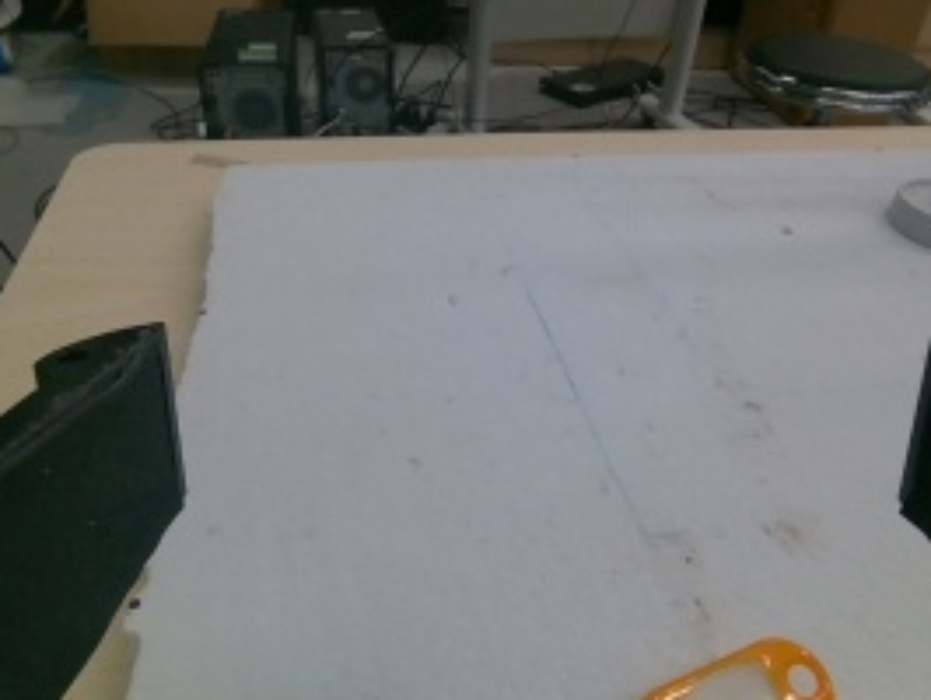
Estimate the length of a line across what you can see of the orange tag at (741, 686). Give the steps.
Physical size ≈ 4.0 cm
Endpoints: (656, 686), (834, 686)
Apparent size = 834 - 656 = 178 px
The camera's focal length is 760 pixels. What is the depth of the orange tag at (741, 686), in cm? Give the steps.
Depth = focal length * physical size / apparent size = 760 * 4.0 / 178 = 17.1 cm
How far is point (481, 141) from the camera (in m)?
0.479
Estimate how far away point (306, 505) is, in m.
0.222
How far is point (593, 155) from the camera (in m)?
0.437
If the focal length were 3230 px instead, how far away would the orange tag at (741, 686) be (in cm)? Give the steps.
Depth = focal length * physical size / apparent size = 3230 * 4.0 / 178 = 72.6 cm
